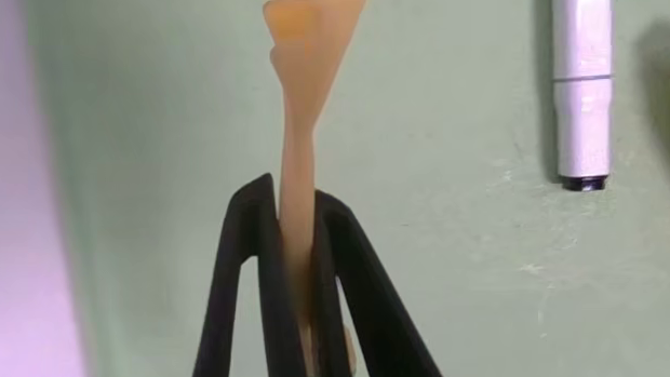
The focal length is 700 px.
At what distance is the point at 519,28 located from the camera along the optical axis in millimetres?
245

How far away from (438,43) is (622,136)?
0.230ft

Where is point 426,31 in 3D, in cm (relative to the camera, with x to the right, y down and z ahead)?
(2.9, -5.2, 24.3)

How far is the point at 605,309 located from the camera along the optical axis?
0.26m

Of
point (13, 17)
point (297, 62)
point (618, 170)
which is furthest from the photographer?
point (618, 170)

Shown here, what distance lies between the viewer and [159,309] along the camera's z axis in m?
0.24

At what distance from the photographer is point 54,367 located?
9.70 inches

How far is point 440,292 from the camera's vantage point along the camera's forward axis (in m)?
0.25

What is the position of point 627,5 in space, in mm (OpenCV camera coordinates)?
(94, -59, 247)

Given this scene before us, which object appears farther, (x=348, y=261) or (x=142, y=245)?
(x=142, y=245)

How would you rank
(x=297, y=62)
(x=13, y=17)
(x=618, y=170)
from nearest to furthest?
1. (x=297, y=62)
2. (x=13, y=17)
3. (x=618, y=170)

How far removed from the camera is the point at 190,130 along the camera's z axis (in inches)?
9.42

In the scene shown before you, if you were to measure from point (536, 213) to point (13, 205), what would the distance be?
0.18 metres

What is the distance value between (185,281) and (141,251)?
0.063 feet

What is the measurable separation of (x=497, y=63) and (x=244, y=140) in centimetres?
8.9

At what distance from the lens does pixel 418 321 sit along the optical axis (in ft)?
0.83

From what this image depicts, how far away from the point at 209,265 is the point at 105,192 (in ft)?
0.15

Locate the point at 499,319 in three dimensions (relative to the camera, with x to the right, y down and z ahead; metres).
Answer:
(0.057, 0.047, 0.255)

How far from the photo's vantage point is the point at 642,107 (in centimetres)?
25.1

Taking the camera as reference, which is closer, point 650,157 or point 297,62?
point 297,62

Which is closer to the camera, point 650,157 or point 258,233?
point 258,233

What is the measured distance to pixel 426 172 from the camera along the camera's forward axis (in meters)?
0.25
